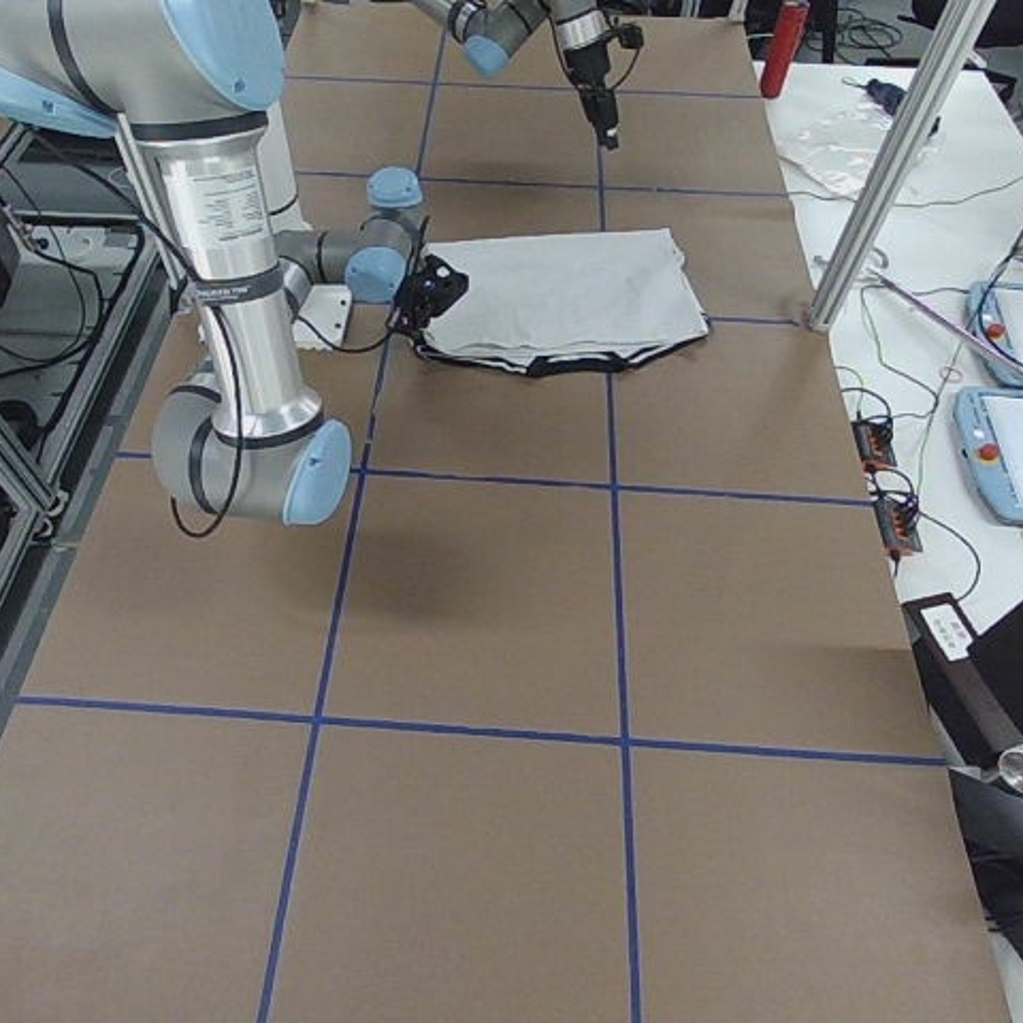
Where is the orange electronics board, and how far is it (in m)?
(874, 446), 1.381 m
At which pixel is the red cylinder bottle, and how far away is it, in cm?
(787, 35), 197.6 cm
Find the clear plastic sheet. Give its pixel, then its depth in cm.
(840, 145), 197.2 cm
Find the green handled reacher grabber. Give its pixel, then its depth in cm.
(968, 339), 153.8 cm
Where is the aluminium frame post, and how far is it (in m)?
(960, 35), 1.013 m
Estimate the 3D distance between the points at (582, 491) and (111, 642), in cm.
72.0
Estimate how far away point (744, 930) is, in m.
0.887
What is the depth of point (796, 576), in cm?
114.8
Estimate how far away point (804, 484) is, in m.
1.244
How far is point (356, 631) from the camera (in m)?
1.093
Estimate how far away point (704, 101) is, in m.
1.907
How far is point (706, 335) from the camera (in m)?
1.420
